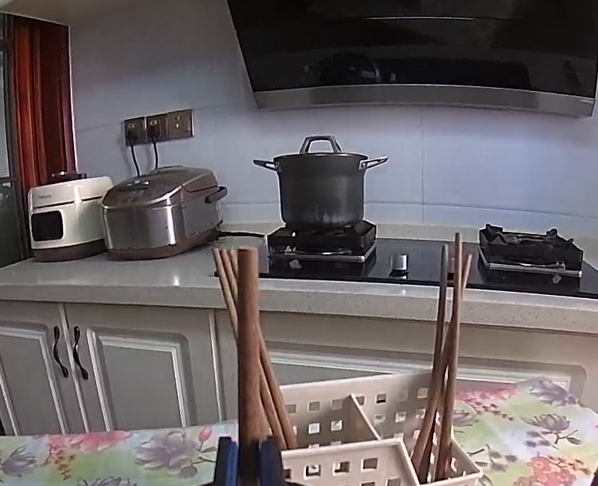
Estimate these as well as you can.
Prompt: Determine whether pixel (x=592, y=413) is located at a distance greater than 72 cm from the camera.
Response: No

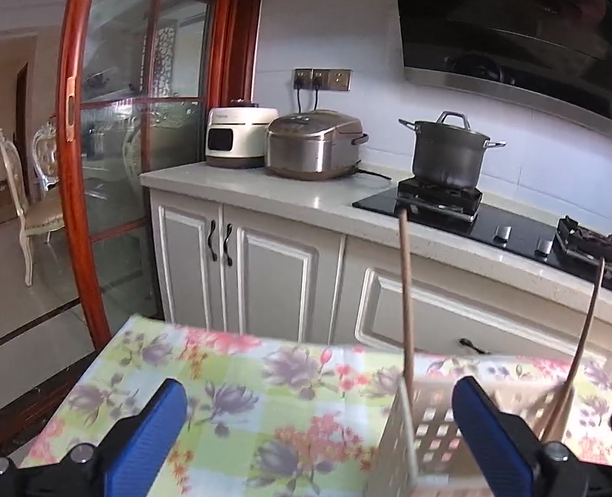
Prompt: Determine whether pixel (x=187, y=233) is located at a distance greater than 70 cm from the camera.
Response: Yes

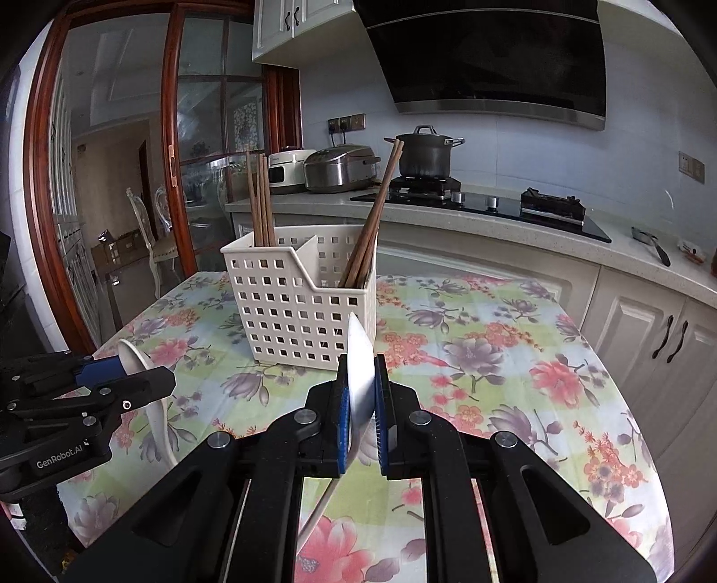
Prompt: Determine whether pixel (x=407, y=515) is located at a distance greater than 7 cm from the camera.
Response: Yes

